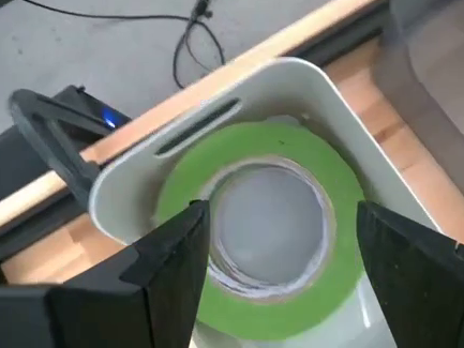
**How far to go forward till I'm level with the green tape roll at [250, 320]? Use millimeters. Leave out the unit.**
52

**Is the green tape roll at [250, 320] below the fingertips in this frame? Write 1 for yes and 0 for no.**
1

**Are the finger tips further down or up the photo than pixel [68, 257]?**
up

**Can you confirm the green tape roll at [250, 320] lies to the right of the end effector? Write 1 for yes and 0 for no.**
0

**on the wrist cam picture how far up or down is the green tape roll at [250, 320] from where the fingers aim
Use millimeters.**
down: 94

